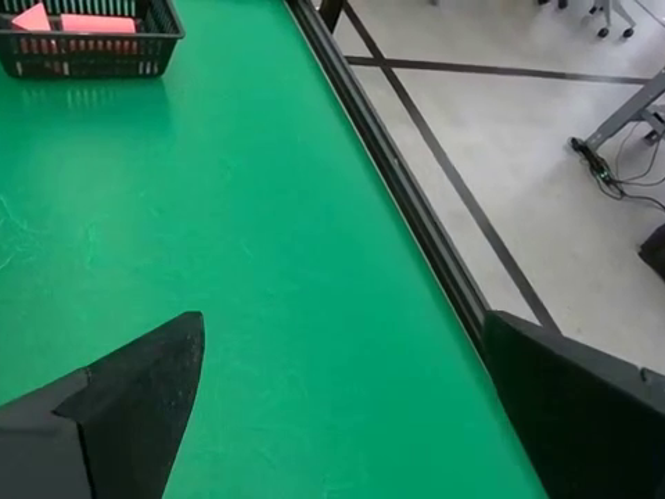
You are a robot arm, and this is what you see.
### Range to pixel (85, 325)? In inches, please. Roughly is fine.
Looks like 11 in.

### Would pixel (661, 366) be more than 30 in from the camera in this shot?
yes

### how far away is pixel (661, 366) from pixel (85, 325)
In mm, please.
Straight line: 2074 mm.

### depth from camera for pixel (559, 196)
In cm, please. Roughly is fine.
Roughly 216 cm.

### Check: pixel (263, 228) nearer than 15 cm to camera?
no

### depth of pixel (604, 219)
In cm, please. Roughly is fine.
219 cm or so.

